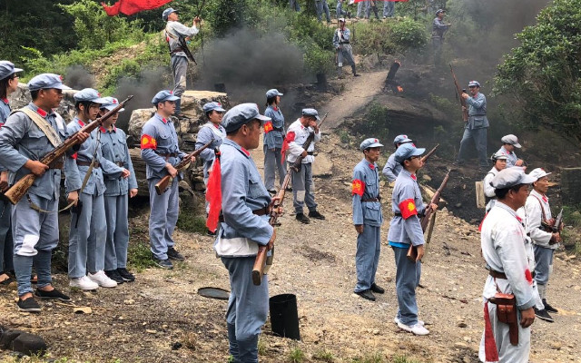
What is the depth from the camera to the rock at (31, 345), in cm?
477.3
